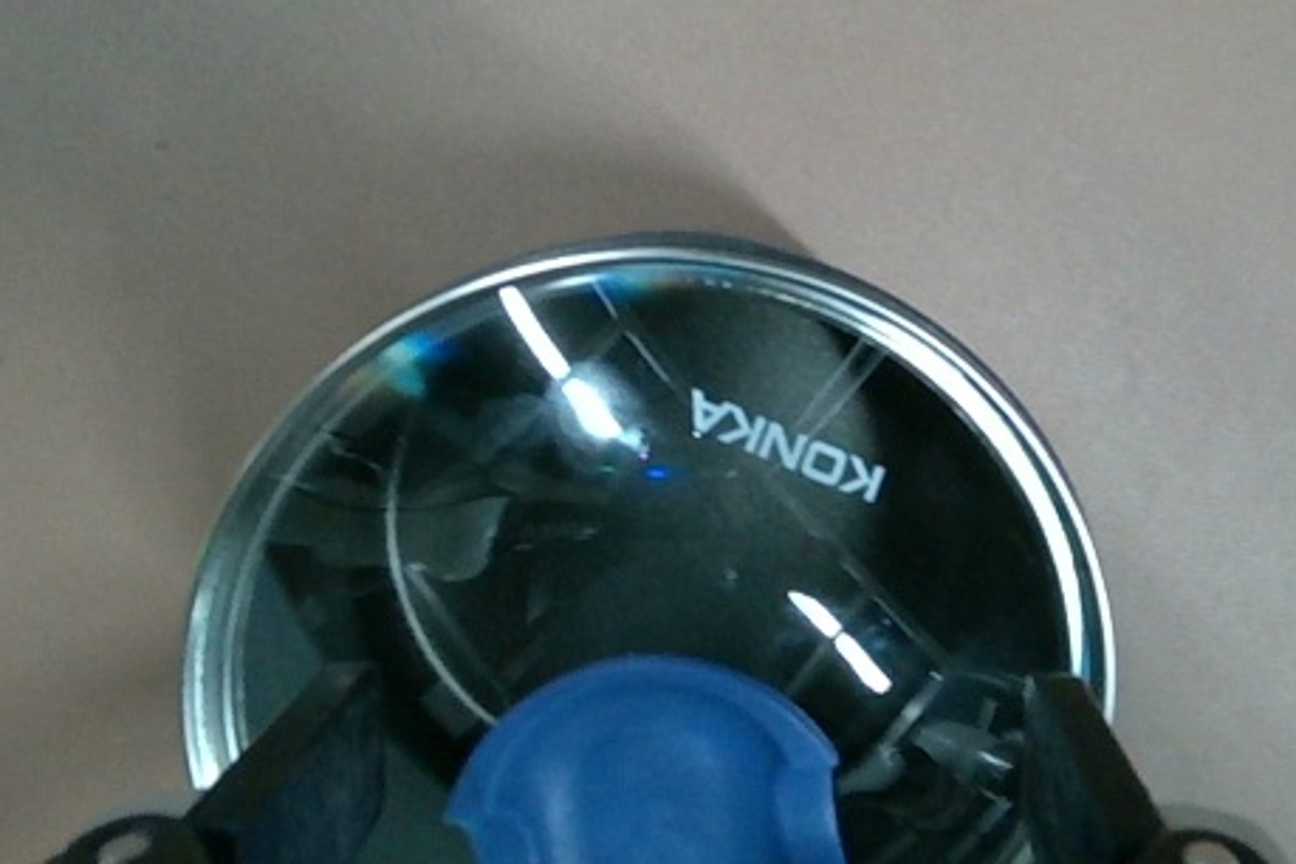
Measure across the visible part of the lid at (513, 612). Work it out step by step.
Actual span ≈ 16.5 cm
Edges: (192, 614), (1104, 609)
Apparent span = √((1104 - 192)² + (614 - 609)²) = 912 px
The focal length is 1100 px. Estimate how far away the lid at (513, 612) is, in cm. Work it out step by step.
Depth = focal length · actual span / apparent span = 1100 · 16.5 / 912 = 19.9 cm
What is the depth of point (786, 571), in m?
0.222
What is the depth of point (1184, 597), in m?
0.300
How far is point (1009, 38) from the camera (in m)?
0.272
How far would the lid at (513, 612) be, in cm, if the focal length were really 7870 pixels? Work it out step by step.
Depth = focal length · actual span / apparent span = 7870 · 16.5 / 912 = 142.4 cm
